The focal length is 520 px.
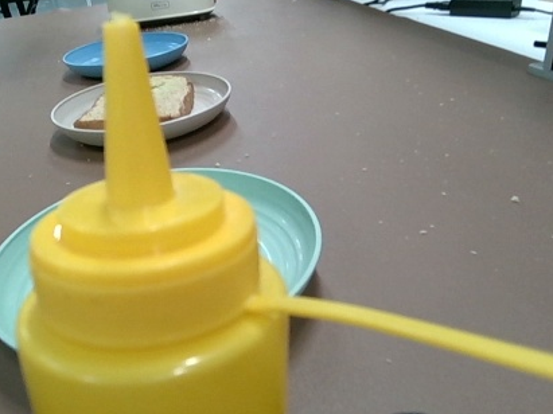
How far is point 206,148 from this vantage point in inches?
19.38

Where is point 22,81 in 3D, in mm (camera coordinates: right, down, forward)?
(-401, -199, 784)

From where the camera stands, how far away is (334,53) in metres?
0.78

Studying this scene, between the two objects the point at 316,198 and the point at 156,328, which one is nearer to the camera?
the point at 156,328

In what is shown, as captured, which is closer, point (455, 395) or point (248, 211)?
point (248, 211)

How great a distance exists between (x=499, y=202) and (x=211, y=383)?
0.34m

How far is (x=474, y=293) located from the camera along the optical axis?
0.29 meters

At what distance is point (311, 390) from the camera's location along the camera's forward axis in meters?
0.24

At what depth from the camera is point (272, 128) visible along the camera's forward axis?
526 mm

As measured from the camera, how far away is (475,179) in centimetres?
40.7

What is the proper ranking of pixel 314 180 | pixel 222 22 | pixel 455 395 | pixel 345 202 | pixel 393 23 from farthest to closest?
pixel 222 22 > pixel 393 23 > pixel 314 180 > pixel 345 202 > pixel 455 395

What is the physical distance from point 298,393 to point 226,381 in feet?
0.55

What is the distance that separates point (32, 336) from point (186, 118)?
430 millimetres

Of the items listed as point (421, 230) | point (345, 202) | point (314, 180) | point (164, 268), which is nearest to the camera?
point (164, 268)

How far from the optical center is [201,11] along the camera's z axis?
110.3 centimetres

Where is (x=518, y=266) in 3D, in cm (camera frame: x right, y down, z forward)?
(13.8, 3.4, 31.1)

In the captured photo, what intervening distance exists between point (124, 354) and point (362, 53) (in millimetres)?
742

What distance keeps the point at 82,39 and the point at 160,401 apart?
1098 mm

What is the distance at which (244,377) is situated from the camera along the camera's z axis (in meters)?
0.08

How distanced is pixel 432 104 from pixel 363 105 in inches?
2.72

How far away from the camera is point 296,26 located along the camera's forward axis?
971mm

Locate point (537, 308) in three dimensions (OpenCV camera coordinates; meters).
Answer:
(0.133, 0.052, 0.280)
